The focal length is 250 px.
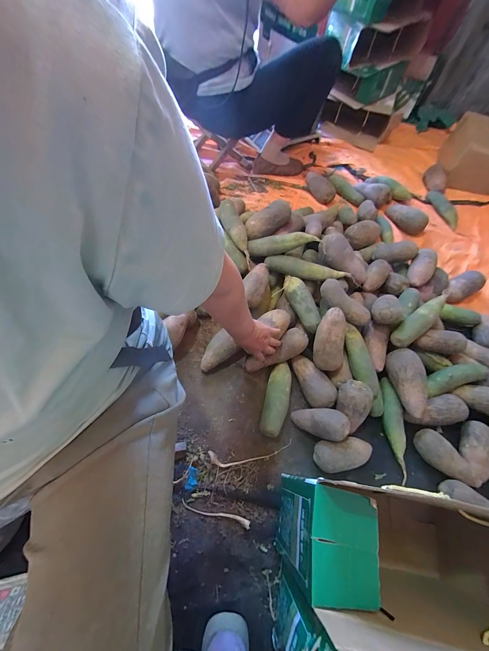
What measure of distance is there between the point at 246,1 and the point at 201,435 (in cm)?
102.7

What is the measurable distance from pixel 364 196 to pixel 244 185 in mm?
495

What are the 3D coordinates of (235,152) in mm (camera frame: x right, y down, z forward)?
(-39, -745, 1092)

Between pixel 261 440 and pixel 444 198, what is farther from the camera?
pixel 444 198

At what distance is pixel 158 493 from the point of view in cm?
26.4

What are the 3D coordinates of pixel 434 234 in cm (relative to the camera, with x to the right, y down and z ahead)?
(73.8, -35.3, 98.9)

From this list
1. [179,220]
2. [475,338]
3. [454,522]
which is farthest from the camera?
[475,338]

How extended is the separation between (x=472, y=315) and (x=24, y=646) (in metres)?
1.063

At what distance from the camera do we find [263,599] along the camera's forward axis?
1.620 ft

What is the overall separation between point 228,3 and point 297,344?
0.839 m

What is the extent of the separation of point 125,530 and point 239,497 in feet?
1.371

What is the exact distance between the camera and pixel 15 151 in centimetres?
8.9

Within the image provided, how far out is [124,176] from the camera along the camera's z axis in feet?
0.360

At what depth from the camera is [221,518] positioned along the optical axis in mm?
556

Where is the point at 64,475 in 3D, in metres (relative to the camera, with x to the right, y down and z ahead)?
(-0.179, 0.149, 0.253)

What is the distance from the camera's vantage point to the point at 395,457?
60.8 centimetres

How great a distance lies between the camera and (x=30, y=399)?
0.162 meters

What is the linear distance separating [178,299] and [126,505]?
0.667 ft

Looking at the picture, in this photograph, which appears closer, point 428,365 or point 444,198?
point 428,365

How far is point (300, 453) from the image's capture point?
0.621 metres

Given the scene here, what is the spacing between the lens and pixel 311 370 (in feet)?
2.209

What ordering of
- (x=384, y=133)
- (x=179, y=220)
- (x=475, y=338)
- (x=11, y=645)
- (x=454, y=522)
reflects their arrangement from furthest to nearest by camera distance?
1. (x=384, y=133)
2. (x=475, y=338)
3. (x=454, y=522)
4. (x=11, y=645)
5. (x=179, y=220)

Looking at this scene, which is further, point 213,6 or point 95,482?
point 213,6
